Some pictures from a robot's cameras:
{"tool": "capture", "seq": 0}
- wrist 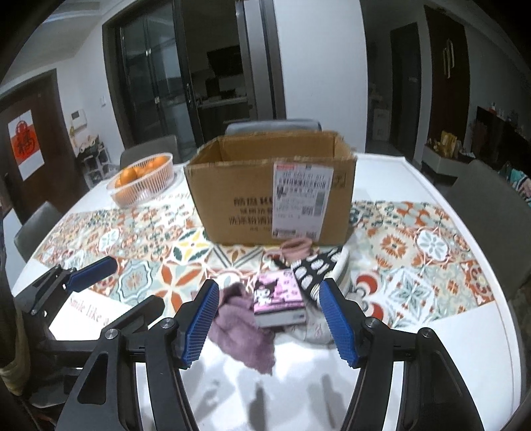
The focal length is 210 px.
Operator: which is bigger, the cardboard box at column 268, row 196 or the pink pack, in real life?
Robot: The cardboard box.
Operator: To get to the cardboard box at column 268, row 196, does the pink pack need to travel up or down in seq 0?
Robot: Up.
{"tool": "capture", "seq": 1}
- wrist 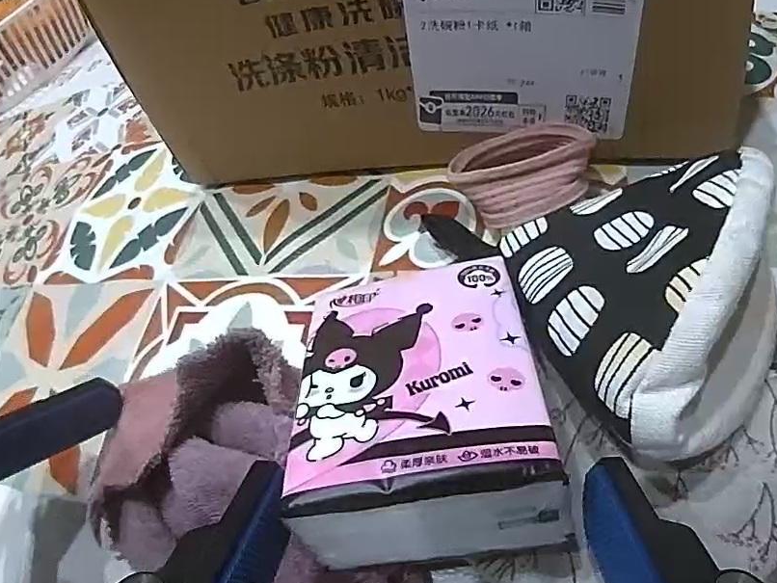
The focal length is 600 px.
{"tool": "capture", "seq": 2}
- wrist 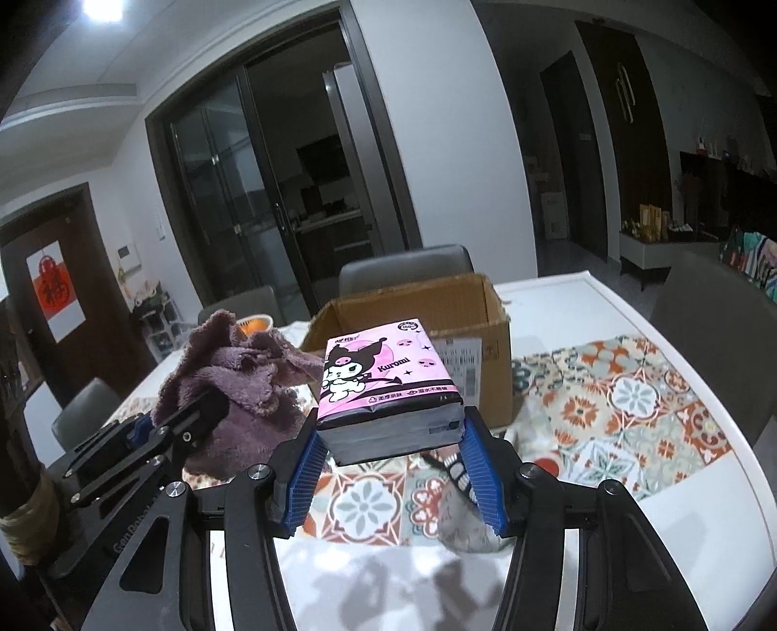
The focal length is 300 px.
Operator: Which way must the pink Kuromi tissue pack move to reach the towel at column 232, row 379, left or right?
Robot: Left.
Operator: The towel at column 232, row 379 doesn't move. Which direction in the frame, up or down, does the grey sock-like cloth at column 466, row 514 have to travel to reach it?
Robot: Up.
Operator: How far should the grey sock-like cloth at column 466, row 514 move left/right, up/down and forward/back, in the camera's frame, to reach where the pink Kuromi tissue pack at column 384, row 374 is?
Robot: 73 millimeters to the left; 156 millimeters up; 129 millimeters back.
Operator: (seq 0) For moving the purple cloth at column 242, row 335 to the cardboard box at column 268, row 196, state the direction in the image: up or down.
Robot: Up.
